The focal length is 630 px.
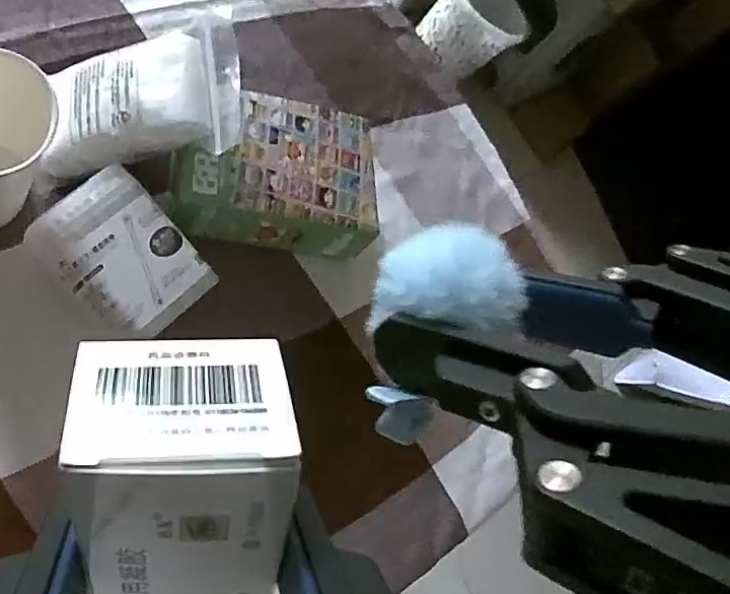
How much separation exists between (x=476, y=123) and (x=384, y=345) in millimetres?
416

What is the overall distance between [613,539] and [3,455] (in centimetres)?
27.1

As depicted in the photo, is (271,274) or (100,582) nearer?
(100,582)

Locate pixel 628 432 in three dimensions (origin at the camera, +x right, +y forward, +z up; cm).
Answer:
(4.5, 9.6, -2.1)

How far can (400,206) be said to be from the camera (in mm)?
439

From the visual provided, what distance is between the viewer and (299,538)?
0.322 feet

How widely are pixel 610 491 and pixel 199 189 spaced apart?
26.8cm

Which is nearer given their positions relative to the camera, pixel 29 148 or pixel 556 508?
pixel 556 508

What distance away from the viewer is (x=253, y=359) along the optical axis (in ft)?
0.34

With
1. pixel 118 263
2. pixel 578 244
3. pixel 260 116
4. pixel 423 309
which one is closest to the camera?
pixel 423 309

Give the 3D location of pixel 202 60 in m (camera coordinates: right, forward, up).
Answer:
(-0.078, 0.300, 0.124)

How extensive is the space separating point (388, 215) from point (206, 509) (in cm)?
35.3

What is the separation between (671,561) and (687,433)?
0.070 ft

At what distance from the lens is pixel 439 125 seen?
1.621 ft

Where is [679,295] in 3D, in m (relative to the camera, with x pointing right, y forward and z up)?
(0.084, 0.149, 0.002)

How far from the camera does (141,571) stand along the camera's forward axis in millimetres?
96

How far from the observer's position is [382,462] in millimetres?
369

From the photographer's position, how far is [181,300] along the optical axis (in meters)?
0.29

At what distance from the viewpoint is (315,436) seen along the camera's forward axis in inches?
13.72

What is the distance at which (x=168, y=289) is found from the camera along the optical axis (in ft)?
0.94

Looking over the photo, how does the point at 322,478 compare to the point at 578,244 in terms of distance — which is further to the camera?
the point at 578,244

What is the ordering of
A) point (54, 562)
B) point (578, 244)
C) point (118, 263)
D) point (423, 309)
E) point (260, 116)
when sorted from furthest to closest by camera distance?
point (578, 244)
point (260, 116)
point (118, 263)
point (423, 309)
point (54, 562)

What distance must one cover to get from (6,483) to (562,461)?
0.26 metres
